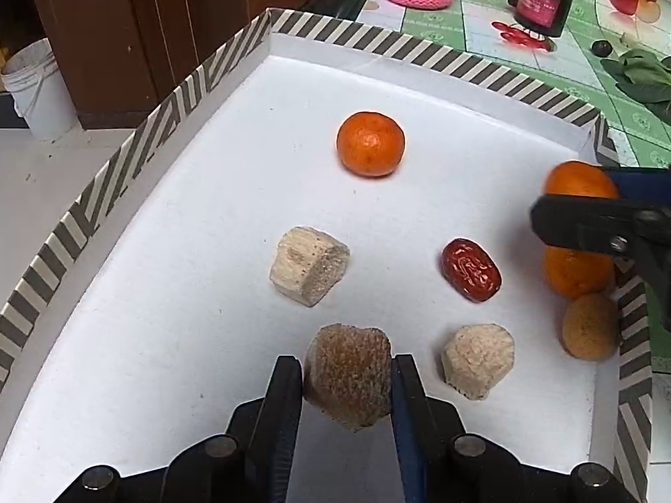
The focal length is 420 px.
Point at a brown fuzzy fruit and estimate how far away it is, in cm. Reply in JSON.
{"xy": [348, 376], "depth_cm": 10.9}
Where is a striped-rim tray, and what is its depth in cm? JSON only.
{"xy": [203, 79], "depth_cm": 18.6}
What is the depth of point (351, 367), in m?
0.111
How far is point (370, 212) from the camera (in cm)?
18.8
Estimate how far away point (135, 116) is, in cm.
133.9
